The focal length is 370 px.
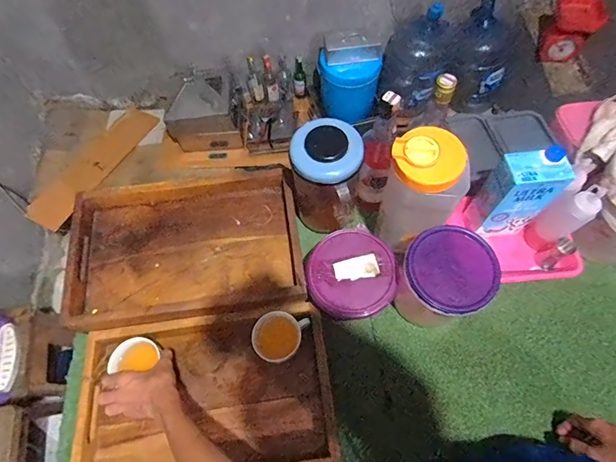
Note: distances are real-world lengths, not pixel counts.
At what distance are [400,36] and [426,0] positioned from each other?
16.5cm

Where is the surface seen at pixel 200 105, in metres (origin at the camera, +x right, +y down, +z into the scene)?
(-0.506, -0.596, 1.766)

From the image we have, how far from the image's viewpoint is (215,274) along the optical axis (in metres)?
0.669

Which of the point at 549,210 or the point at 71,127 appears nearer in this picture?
the point at 549,210

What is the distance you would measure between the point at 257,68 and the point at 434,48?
0.818 m

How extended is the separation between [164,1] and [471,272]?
5.485 feet

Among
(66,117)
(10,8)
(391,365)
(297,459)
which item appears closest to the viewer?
(297,459)

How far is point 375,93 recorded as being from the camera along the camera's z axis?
182.2 centimetres

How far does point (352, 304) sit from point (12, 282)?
1677 mm

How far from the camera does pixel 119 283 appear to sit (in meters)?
0.658

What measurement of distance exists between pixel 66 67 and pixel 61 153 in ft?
1.419

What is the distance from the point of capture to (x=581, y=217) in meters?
0.615

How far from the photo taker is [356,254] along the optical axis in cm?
62.9

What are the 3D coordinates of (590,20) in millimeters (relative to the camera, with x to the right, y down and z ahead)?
(1045, -779, 1379)

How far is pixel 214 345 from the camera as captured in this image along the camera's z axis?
26.03 inches

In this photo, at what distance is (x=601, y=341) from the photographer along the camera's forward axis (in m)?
0.659

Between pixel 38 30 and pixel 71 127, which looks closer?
pixel 38 30

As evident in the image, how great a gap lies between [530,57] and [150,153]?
178.6 centimetres

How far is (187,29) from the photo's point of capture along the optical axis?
5.467 feet

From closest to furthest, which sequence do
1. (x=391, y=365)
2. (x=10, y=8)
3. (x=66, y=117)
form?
(x=391, y=365) → (x=10, y=8) → (x=66, y=117)

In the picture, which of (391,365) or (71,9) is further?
(71,9)

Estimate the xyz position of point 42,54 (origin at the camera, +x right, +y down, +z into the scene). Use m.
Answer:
(-1.232, -0.819, 1.732)

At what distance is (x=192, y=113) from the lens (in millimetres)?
1789
